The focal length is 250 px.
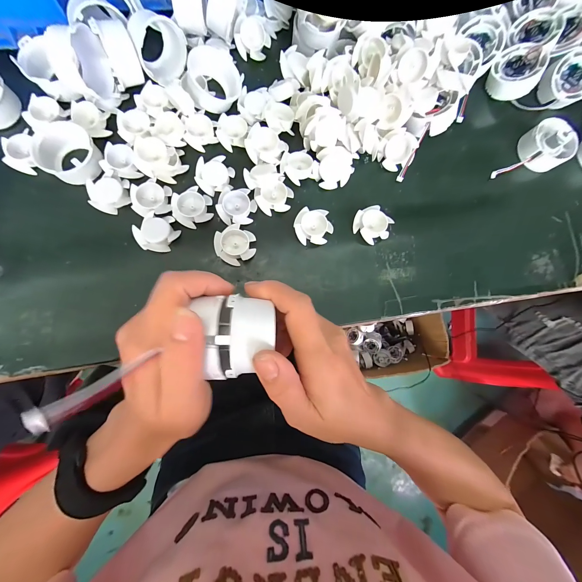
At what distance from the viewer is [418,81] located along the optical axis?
0.268m

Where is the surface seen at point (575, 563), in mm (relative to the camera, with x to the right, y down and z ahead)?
(946, 909, 848)

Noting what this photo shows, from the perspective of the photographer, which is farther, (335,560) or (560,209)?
(560,209)

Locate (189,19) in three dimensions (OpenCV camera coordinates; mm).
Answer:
(-105, -279, 262)

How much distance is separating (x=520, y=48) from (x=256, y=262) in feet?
1.332

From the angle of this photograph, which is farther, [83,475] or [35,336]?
[35,336]

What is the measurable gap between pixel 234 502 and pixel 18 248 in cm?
31.3

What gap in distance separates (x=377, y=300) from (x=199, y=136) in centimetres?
26.5

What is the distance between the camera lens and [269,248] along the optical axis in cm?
27.4

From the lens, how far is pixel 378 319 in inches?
10.78

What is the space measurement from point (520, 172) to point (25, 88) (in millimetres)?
562

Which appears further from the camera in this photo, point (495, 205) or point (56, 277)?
point (495, 205)

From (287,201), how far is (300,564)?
31.3 cm

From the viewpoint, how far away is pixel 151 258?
261mm

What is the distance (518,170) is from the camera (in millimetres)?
314

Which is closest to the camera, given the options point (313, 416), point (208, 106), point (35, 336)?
point (313, 416)

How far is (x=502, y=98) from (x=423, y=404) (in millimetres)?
1005

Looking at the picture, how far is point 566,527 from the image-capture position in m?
0.870

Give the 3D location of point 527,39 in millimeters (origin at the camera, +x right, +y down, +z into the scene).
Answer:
(290, -308, 312)

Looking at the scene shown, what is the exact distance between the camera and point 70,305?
0.827 feet

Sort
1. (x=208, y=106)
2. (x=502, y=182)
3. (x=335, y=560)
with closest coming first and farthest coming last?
(x=335, y=560) → (x=208, y=106) → (x=502, y=182)

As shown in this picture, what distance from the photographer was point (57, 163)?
26.1cm

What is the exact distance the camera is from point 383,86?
26.9cm
